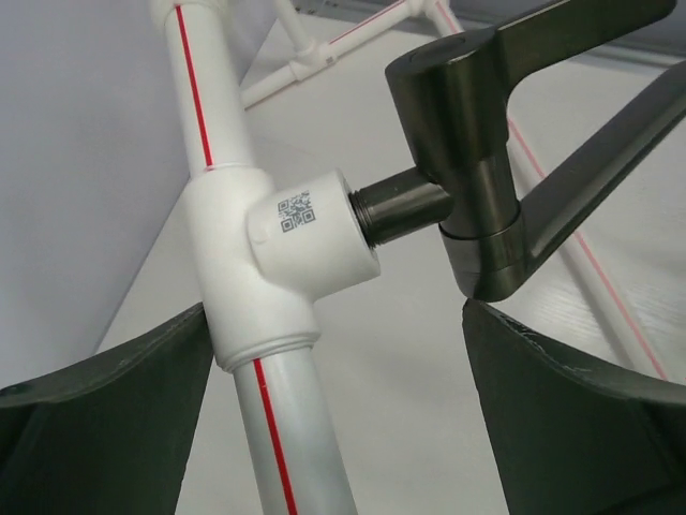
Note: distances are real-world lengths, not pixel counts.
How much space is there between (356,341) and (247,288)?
393 millimetres

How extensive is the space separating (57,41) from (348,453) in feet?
1.878

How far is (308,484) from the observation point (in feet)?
0.371

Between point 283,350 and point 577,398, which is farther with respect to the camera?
point 283,350

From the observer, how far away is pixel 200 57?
0.537 feet

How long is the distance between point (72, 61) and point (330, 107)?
32.6 cm

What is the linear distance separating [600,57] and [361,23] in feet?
1.070

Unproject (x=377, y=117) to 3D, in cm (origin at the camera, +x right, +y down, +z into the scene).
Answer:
(4.3, -20.0, 58.3)

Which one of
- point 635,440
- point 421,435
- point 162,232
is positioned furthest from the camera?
point 162,232

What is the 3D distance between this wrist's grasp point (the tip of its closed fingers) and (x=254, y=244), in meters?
0.042

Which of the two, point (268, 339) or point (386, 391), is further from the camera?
point (386, 391)

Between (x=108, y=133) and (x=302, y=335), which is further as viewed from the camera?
(x=108, y=133)

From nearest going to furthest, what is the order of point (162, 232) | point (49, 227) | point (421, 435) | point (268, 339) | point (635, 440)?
1. point (635, 440)
2. point (268, 339)
3. point (421, 435)
4. point (49, 227)
5. point (162, 232)

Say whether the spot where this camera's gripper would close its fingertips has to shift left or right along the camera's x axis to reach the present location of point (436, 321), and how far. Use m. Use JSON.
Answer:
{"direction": "right", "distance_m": 0.104}

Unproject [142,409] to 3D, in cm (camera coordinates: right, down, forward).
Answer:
(-4.6, 3.4, 9.4)

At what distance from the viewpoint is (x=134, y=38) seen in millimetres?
541

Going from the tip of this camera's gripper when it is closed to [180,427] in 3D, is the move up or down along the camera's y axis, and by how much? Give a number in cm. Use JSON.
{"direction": "down", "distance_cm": 2.9}

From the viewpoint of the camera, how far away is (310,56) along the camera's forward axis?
62.6cm

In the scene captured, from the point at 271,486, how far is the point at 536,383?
7.5cm

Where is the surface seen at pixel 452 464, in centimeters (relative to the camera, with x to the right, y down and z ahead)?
(11.0, 21.1, 43.3)

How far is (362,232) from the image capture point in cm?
11.9

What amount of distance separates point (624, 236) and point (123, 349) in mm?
482

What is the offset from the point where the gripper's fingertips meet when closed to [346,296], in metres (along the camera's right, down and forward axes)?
(0.002, 0.027, 0.376)

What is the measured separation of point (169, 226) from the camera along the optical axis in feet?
2.176

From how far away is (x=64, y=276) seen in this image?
0.569m

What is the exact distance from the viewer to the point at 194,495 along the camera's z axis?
525mm

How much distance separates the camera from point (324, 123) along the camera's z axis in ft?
2.008
